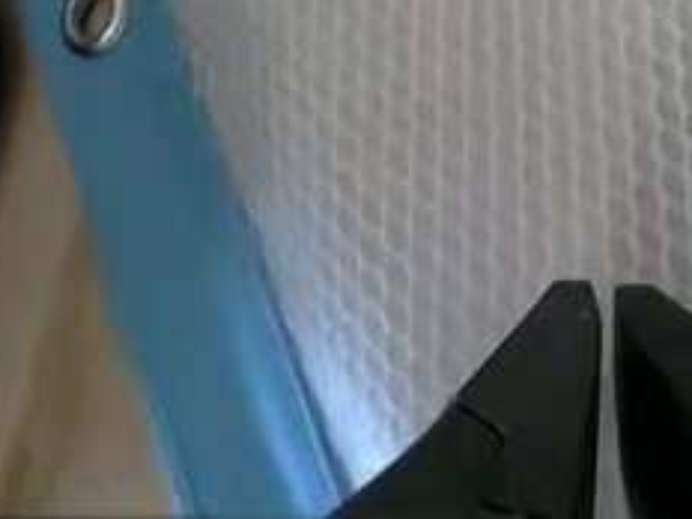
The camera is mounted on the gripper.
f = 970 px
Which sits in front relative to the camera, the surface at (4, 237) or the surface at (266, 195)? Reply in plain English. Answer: It's the surface at (266, 195).
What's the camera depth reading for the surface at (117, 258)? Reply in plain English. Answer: The surface at (117, 258) sits about 15.9 cm away.
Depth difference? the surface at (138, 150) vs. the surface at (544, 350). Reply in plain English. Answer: Something like 7.5 cm.
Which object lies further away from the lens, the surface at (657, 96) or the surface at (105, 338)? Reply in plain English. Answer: The more distant is the surface at (105, 338).
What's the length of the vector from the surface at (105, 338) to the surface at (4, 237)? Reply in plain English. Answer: roughly 2.9 cm
